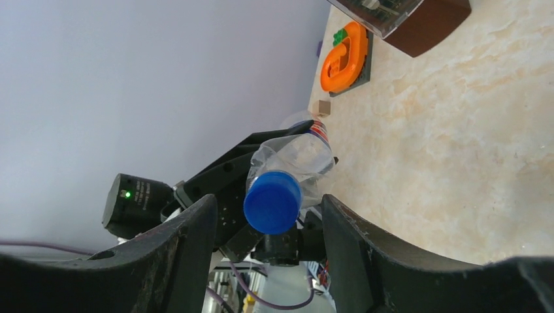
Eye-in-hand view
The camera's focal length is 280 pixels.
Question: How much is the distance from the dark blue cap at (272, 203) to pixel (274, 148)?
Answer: Around 72 millimeters, point to point.

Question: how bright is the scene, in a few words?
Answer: fairly bright and evenly lit

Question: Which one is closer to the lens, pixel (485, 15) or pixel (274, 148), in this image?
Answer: Pixel (274, 148) is the nearer one.

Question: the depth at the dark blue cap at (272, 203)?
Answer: It's roughly 150 millimeters from the lens.

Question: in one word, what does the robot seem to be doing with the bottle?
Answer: grasping

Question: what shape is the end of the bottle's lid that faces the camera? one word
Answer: round

